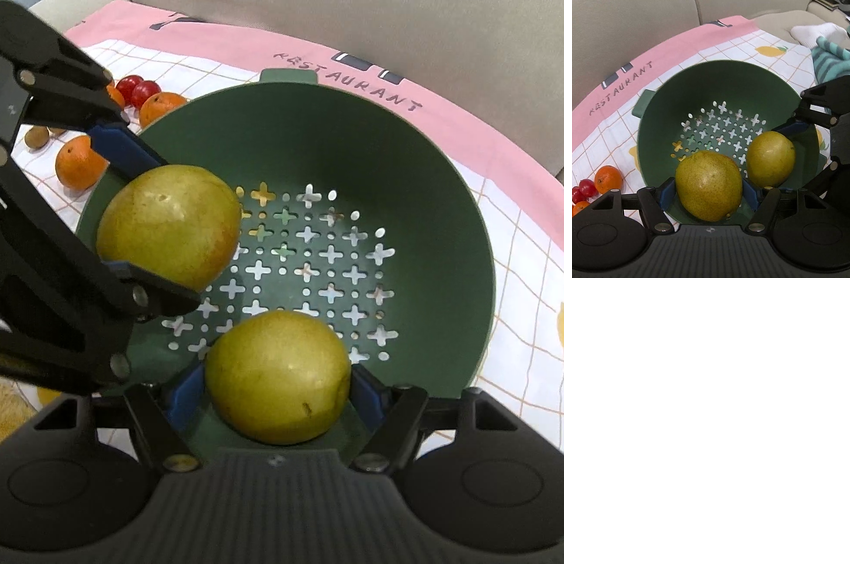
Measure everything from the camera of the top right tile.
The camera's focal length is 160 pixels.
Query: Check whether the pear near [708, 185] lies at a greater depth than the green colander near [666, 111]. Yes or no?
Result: No.
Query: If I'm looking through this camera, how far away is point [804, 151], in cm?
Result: 17.3 centimeters.
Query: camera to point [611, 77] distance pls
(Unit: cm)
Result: 29.5 centimeters.
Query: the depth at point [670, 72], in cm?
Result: 28.3 centimeters.
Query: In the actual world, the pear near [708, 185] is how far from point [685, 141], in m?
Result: 0.122 meters.
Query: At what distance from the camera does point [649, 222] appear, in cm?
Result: 6.1 centimeters.
